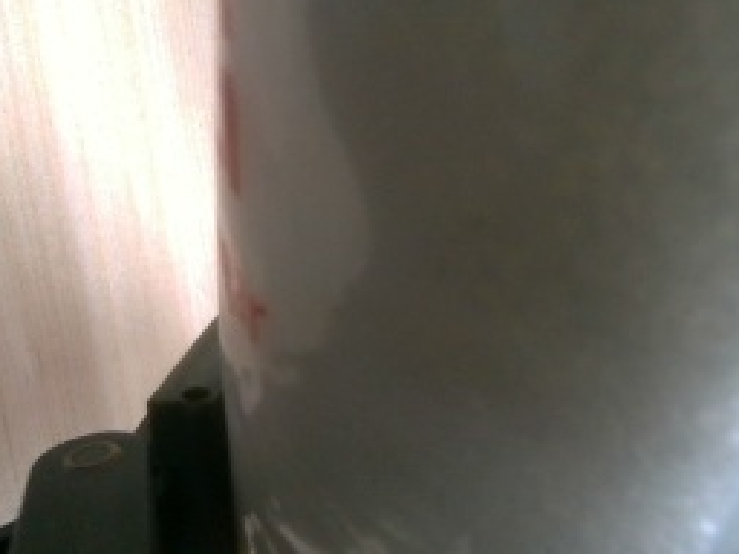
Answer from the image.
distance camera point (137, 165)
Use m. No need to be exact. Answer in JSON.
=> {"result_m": 0.17}
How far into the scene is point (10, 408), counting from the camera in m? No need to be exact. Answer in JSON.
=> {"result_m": 0.14}
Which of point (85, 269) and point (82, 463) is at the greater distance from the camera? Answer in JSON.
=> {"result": "point (85, 269)"}
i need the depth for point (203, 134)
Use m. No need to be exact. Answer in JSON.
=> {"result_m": 0.19}
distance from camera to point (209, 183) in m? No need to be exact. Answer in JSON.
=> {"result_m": 0.19}
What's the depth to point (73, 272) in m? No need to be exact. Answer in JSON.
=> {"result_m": 0.15}
